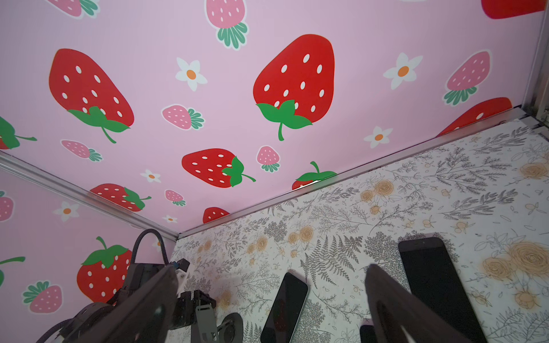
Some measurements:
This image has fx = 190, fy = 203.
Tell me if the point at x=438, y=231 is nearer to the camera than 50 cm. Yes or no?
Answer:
Yes.
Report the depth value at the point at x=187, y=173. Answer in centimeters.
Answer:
61.6
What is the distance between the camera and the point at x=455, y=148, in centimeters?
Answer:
40.9
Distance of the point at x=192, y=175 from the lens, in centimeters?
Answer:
62.0
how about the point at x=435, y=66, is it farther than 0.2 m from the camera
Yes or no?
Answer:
Yes.
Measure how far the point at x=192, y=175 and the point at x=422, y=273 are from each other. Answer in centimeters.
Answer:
61.0
